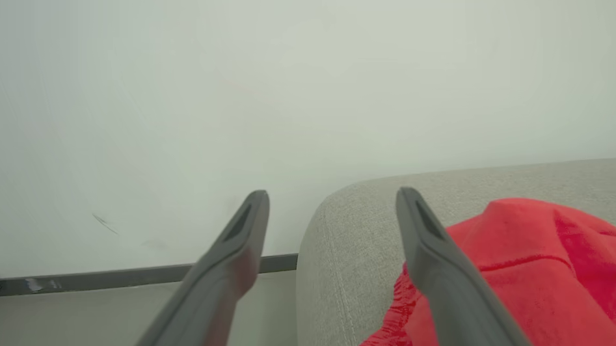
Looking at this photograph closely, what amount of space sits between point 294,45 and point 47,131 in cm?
47.1

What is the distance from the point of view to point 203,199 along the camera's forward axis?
68.0 cm

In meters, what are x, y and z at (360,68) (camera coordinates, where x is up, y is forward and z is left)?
(0.182, 0.594, -0.092)

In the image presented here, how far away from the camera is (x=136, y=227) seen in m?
0.69

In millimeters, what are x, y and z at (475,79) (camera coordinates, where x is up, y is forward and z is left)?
(172, 611, -309)

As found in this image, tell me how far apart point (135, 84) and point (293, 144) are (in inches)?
11.46

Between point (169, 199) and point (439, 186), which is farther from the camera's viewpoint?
point (169, 199)

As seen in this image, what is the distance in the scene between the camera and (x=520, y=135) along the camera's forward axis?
2.172 feet

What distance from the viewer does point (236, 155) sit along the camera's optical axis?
64.6cm

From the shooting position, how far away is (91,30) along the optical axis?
54.5 cm

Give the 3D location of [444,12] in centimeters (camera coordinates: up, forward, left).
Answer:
(26.4, 56.2, -22.7)

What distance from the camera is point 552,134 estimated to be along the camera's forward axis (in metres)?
0.67

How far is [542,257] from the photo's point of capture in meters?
0.12

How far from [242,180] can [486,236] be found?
0.57 meters

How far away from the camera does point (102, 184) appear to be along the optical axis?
25.54 inches

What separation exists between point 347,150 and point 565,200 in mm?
395

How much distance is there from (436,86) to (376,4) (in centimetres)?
17.9

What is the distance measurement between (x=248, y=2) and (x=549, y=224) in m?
0.54

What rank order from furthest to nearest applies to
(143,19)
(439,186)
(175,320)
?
(143,19) > (439,186) > (175,320)

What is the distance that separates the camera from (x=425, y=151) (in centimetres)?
66.9

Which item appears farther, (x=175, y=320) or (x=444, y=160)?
(x=444, y=160)

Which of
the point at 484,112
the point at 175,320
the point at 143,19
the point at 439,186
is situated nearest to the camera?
the point at 175,320

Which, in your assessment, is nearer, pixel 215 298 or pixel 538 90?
pixel 215 298
